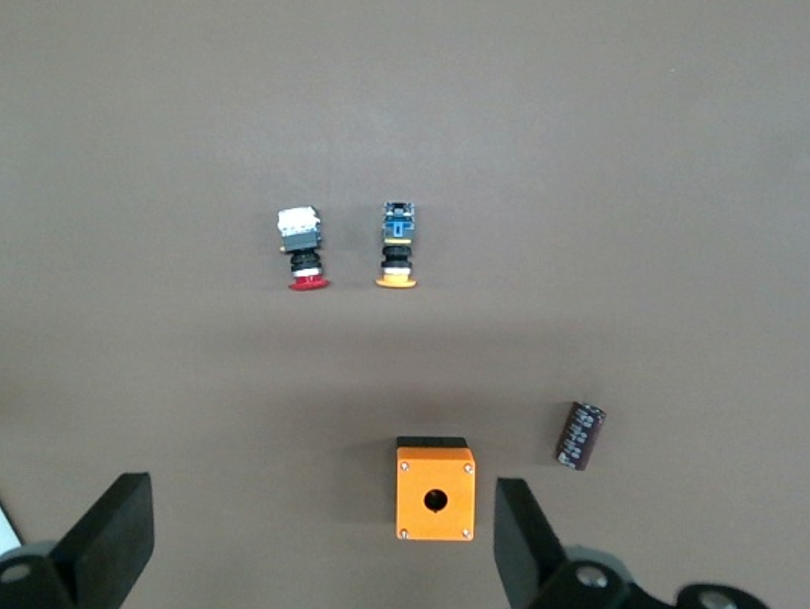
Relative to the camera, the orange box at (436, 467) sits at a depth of 54.2 cm.
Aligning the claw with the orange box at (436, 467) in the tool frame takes 7.7 cm right and 15.7 cm down.
